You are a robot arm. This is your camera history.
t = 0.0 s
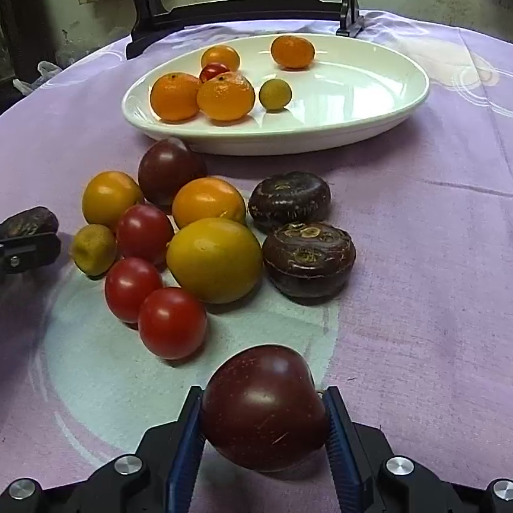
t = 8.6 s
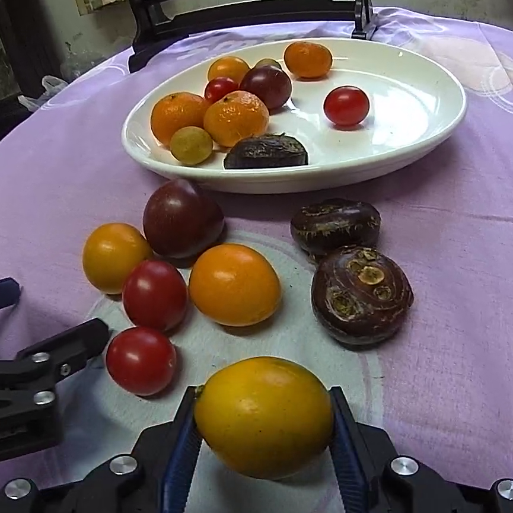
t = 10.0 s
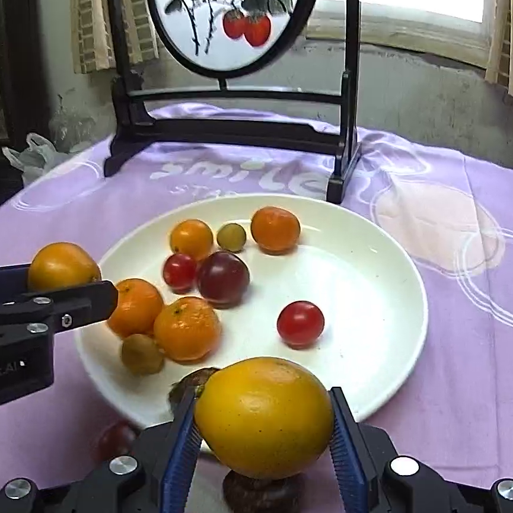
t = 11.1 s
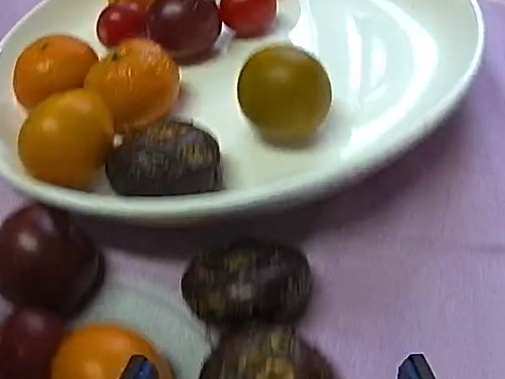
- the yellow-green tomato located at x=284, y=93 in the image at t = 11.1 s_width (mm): 40
